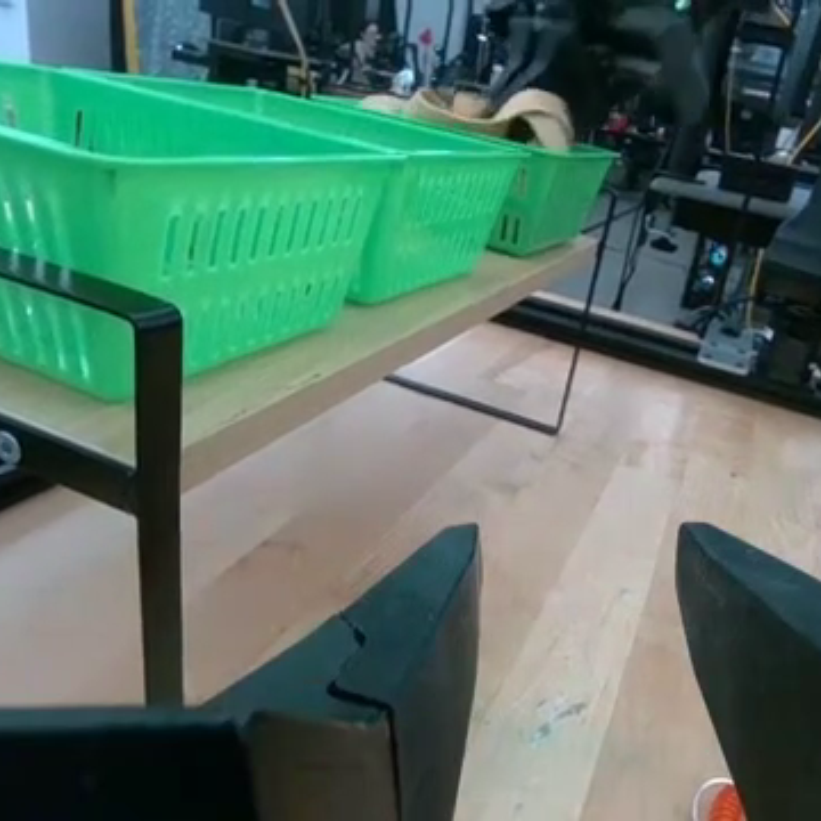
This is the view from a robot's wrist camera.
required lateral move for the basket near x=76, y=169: left
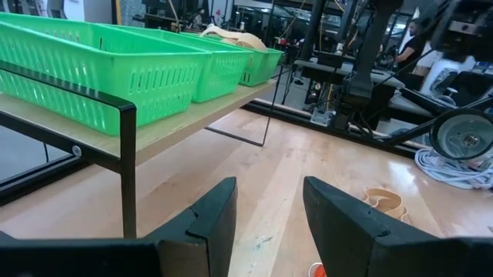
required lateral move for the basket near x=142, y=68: left
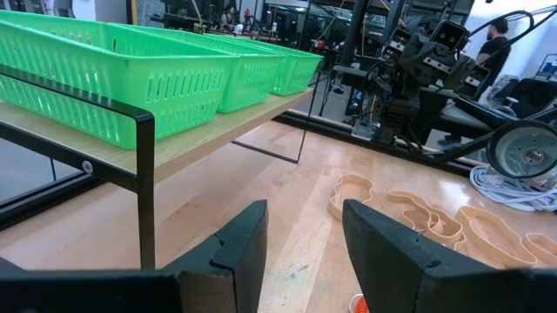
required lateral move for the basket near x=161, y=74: left
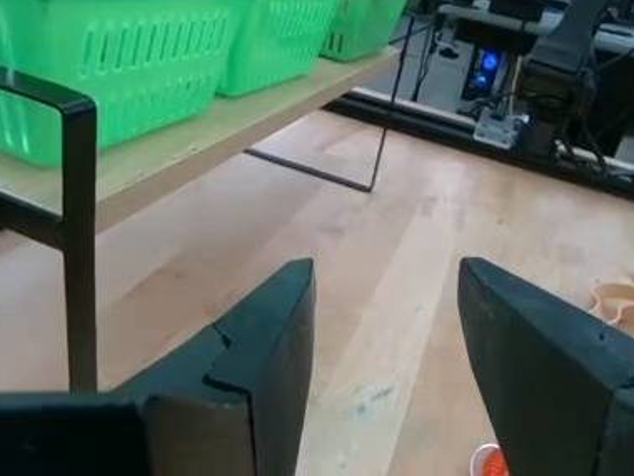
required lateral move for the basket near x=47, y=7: left
